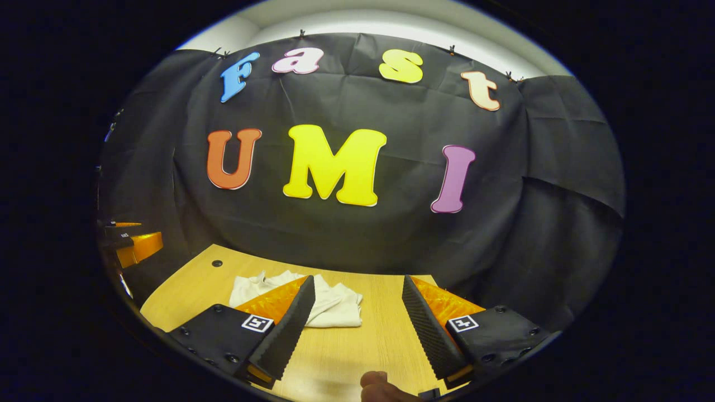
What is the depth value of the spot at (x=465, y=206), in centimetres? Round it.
62 centimetres
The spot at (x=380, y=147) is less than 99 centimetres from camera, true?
Yes
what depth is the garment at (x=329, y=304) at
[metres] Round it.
0.53 metres
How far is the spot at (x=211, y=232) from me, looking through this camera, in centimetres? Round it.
65 centimetres
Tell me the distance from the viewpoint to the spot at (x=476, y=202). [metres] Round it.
0.61 metres
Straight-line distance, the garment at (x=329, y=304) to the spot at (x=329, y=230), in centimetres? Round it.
31 centimetres
